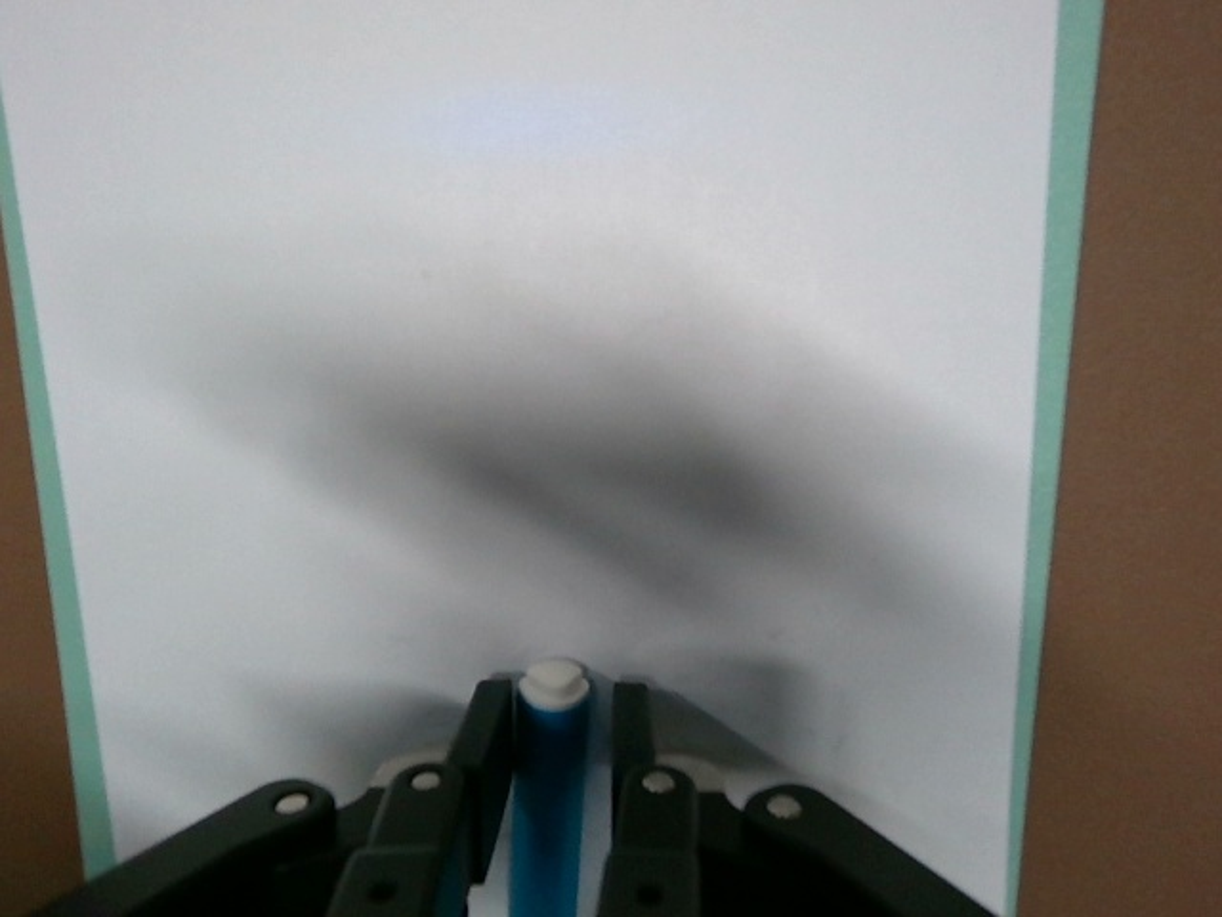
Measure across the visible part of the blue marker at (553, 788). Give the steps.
True size ≈ 1.5 cm
Edge pixels: (513, 786), (585, 790)
Size in the image = √((585 - 513)² + (790 - 786)²) = 72 px
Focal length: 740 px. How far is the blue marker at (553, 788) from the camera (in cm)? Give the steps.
Distance from the camera = focal length · true size / size in the image = 740 · 1.5 / 72 = 15.4 cm
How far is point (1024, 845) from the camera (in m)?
0.17
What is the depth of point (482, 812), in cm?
13.2
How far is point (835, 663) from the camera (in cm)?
16.0
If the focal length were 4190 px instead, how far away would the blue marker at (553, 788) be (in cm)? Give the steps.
Distance from the camera = focal length · true size / size in the image = 4190 · 1.5 / 72 = 87.3 cm
